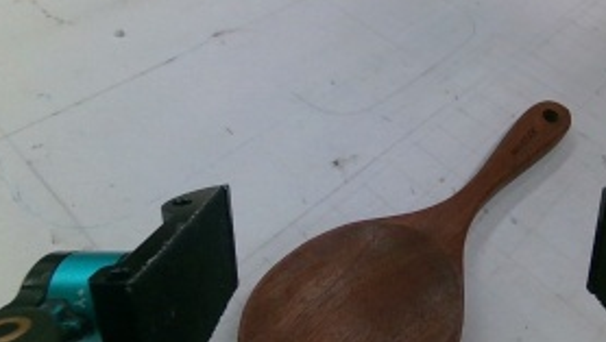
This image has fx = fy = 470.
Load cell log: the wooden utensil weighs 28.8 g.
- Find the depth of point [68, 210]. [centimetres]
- 21.7 cm
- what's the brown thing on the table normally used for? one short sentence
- It's used for scooping and serving food.
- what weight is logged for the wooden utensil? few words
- 28.8 g
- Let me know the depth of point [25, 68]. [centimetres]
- 27.3 cm
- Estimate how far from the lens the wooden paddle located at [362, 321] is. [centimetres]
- 17.2 cm
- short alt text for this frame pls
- Wooden paddle on a scuffed white table between gripper jaws
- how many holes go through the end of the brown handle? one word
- One
